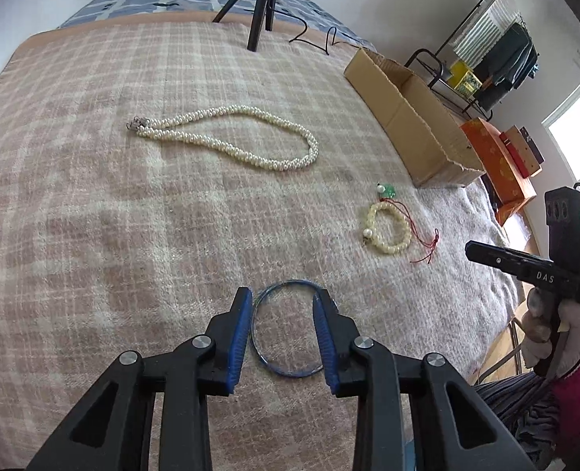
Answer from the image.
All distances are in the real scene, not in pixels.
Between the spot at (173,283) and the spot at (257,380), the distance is 8.4 centimeters.
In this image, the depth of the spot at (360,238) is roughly 21.7 centimeters.
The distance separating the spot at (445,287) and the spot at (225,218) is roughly 24.9 centimeters.
